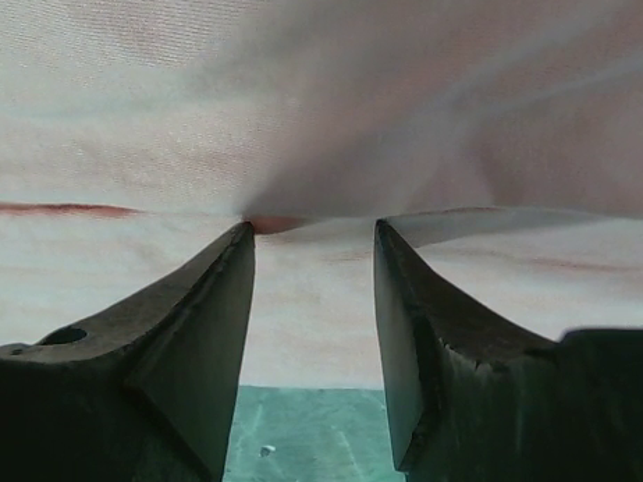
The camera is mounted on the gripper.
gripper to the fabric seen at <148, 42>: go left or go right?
Left.
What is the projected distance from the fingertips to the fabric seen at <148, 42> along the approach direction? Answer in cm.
1.6 cm.
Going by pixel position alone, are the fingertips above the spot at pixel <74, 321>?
Yes.
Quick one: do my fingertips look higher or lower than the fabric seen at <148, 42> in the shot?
Lower.
